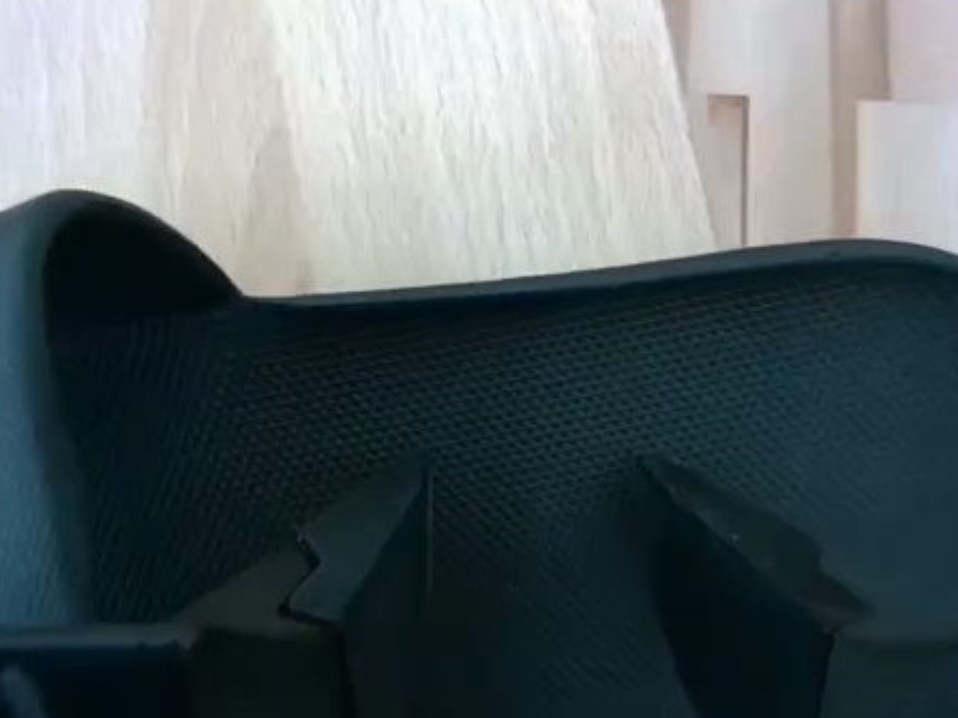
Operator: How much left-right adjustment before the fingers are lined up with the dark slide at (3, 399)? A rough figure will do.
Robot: Should be 7 cm to the left.
